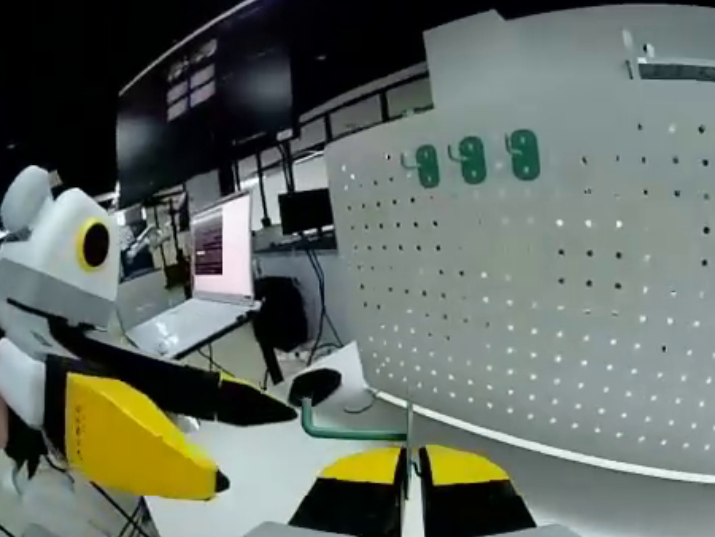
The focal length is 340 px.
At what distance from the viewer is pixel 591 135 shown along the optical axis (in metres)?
0.199

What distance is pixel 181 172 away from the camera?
0.657 metres

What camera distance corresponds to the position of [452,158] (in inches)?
11.83

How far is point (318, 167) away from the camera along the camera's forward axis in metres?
4.889

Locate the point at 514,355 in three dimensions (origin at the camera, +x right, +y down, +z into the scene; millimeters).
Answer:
(155, 86, 301)

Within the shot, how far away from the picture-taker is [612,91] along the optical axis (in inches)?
6.88

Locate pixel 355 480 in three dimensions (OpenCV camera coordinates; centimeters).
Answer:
(-0.2, 5.5, 7.5)

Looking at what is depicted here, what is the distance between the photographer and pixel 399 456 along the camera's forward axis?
0.295ft

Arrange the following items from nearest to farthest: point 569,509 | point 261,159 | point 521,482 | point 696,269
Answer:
point 696,269, point 569,509, point 521,482, point 261,159

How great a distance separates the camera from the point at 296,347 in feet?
8.367

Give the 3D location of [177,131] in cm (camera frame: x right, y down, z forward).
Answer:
(-41.3, -30.8, 63.3)

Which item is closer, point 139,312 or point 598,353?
point 598,353

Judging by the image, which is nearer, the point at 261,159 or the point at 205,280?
the point at 205,280

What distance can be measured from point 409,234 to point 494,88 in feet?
8.976

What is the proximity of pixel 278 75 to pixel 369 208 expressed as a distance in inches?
13.58

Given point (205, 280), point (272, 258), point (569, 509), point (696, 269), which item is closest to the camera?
point (696, 269)

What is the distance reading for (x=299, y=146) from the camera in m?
5.043

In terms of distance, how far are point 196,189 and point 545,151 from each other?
5.454 meters

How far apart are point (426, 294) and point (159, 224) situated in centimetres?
485.2

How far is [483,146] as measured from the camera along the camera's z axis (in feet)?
0.896

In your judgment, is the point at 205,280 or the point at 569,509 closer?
the point at 569,509

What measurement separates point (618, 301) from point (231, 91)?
0.692 metres

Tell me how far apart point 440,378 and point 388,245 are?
0.173 m
